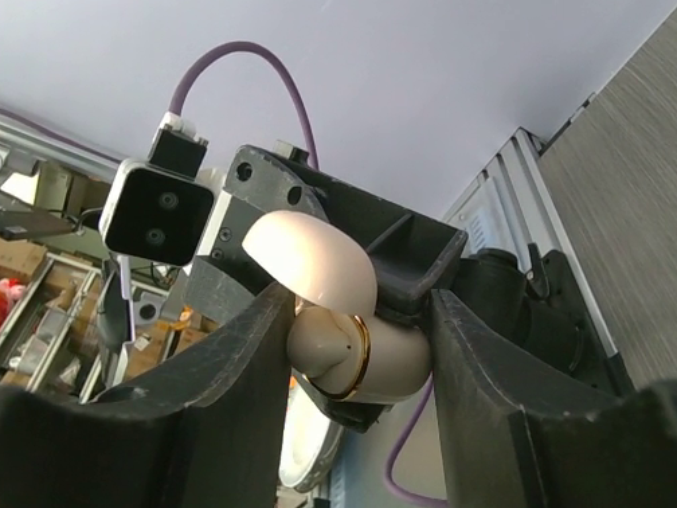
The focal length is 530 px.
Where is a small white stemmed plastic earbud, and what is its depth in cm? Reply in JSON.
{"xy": [359, 356], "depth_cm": 11.7}
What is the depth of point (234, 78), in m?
0.60
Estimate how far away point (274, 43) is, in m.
0.58
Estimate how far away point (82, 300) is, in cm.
349.8
